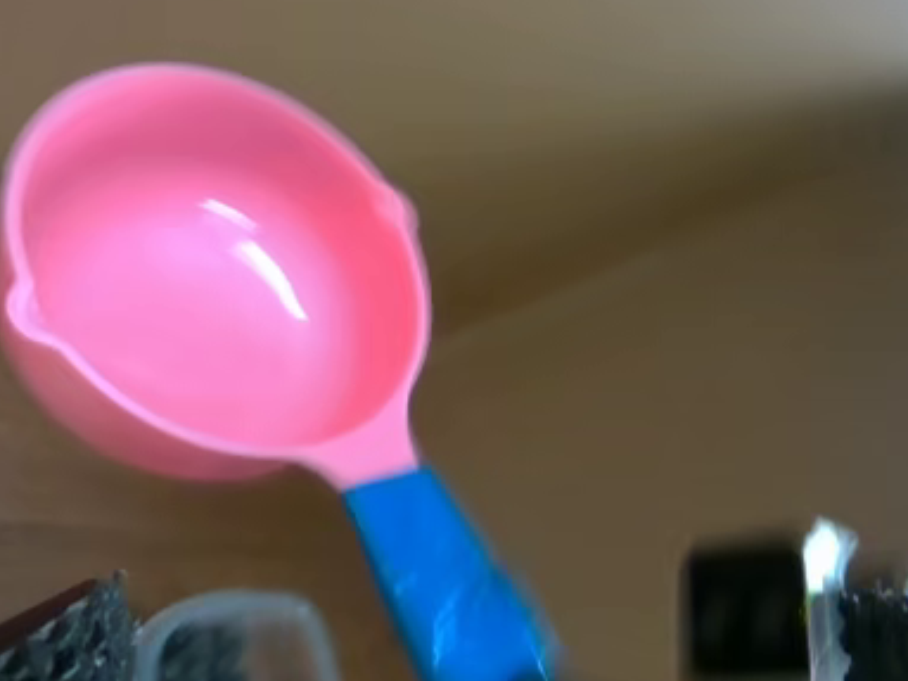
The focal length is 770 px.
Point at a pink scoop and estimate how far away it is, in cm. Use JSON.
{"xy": [205, 221], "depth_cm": 15.7}
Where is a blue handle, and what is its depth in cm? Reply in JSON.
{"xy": [463, 613], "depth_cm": 13.3}
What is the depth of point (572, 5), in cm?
48.3
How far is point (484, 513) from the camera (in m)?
0.89
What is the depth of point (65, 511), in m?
0.43
